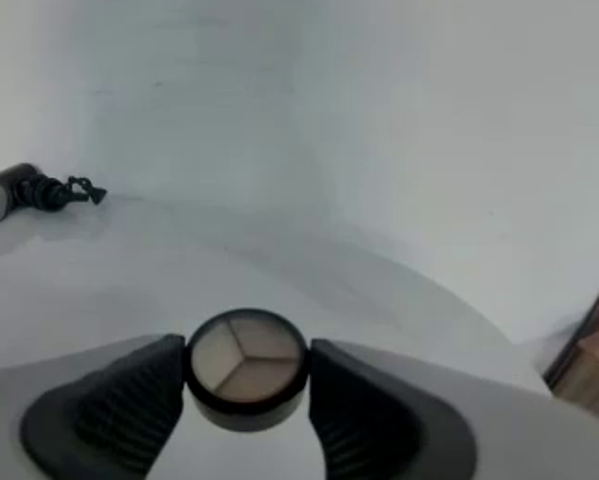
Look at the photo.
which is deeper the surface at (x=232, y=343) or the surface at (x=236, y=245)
the surface at (x=236, y=245)
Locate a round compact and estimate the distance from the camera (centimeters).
(x=249, y=358), 10.2cm
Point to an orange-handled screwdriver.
not in the image
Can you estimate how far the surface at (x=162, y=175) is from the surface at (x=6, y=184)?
27.4cm
